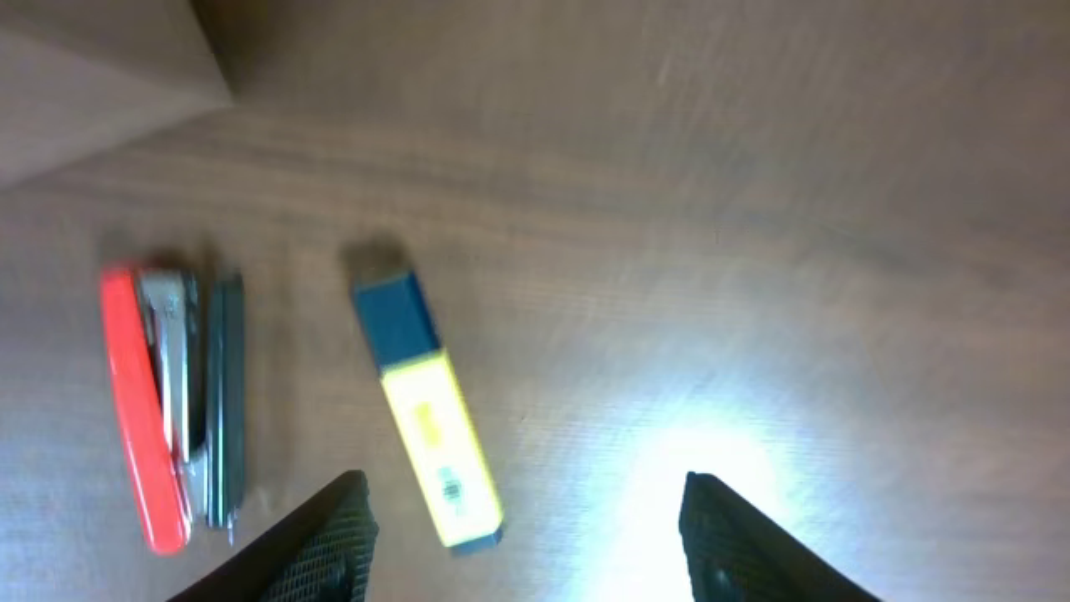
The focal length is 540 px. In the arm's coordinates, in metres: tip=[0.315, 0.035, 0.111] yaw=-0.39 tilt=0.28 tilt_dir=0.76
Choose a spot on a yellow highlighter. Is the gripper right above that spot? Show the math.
Yellow highlighter: pixel (418, 378)
Going straight down, the gripper lands at: (495, 335)
Gap right in the image ≈ -0.029 m
Gap up in the image ≈ -0.012 m
Image right, in the arm's axes = (cos(yaw), sin(yaw)) = (cos(-0.39), sin(-0.39)) = (0.925, -0.380)
Image up, in the arm's axes = (-sin(yaw), cos(yaw)) = (0.380, 0.925)
Move = gap right × image right + gap up × image up = -0.029 × (0.925, -0.380) + (-0.012) × (0.380, 0.925) = (-0.031, 0.000) m
Goal = tip + move = (0.315, 0.035) + (-0.031, 0.000) = (0.284, 0.035) m
Distance to move = √((-0.031)² + 0.000²) = 0.031 m
Lined up (within 0.02 m)? 0.031 ≥ 0.02, so no
